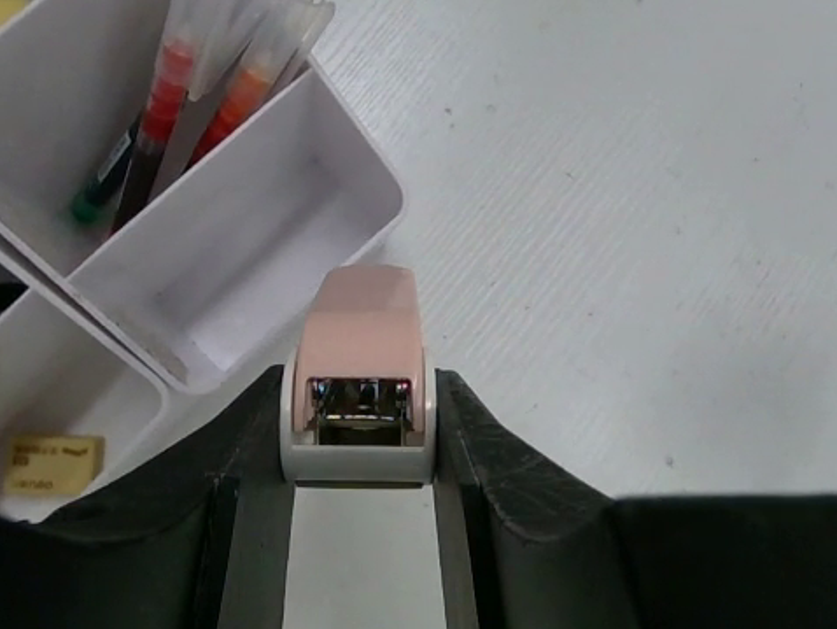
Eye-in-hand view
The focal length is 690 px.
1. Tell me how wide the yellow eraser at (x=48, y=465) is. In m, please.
Something like 0.021 m.
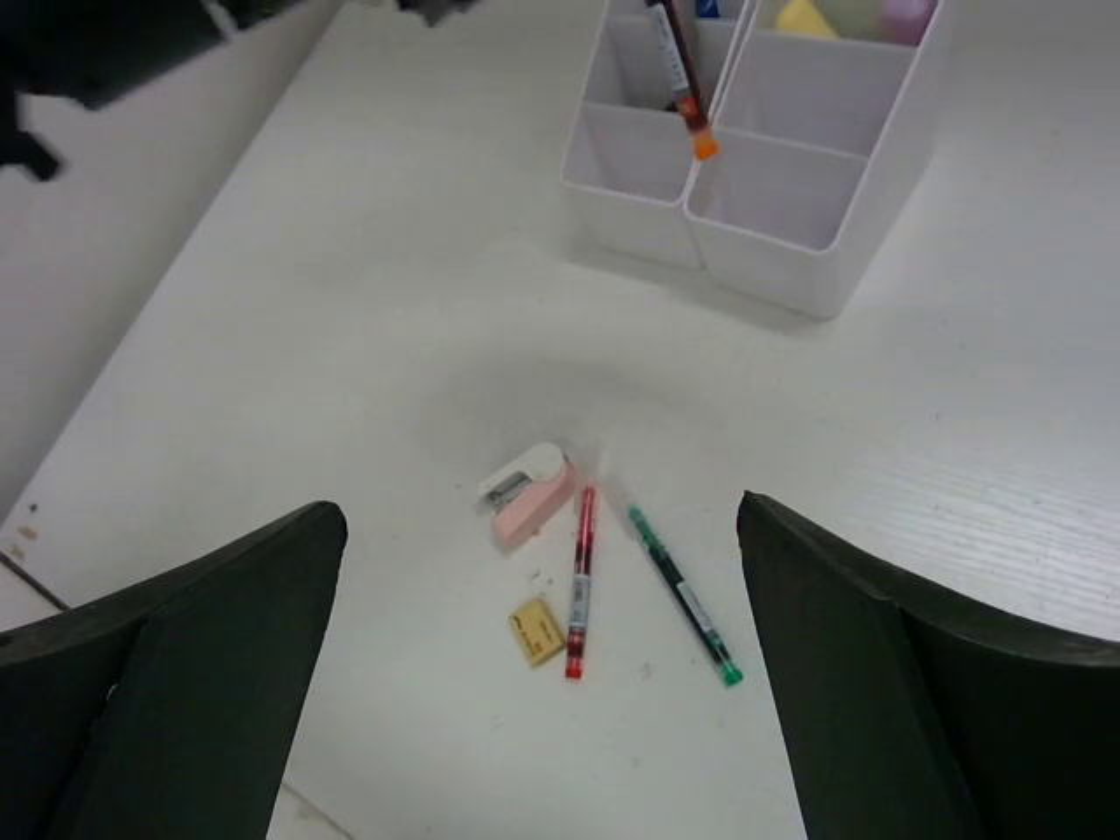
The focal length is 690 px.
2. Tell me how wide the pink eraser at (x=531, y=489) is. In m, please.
Something like 0.059 m.
